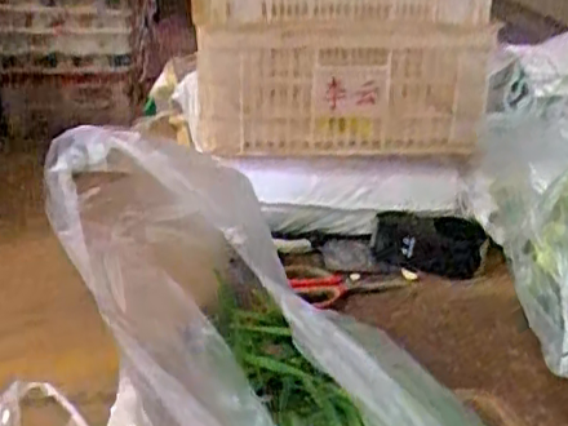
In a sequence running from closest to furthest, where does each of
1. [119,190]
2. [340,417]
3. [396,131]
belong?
[119,190] → [340,417] → [396,131]

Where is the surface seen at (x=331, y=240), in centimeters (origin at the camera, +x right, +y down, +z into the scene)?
(7.0, 4.1, 117.6)

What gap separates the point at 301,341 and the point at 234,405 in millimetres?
209

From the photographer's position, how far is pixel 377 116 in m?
1.06

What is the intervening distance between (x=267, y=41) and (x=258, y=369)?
0.48m

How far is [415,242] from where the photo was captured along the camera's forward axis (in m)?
1.10

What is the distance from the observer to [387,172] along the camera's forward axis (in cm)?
111.9

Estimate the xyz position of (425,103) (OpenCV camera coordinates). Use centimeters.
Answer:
(19.2, -14.8, 108.2)

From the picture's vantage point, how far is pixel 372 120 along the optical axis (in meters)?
1.07

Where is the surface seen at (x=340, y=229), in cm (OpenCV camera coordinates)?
(8.2, 2.4, 116.0)

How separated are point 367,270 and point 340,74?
274mm

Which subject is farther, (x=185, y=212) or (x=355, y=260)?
(x=355, y=260)

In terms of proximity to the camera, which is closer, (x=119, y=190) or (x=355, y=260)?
(x=119, y=190)

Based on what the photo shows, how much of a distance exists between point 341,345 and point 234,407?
211 mm

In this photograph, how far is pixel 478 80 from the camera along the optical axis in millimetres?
1105

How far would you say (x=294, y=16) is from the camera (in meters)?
1.07

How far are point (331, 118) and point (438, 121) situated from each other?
15.2 centimetres

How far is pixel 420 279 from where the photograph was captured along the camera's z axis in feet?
3.60

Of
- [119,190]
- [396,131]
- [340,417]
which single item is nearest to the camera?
[119,190]

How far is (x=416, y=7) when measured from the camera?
1.18 meters

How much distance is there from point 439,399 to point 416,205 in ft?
1.71

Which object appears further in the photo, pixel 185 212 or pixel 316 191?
pixel 316 191

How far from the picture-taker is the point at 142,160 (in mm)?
553
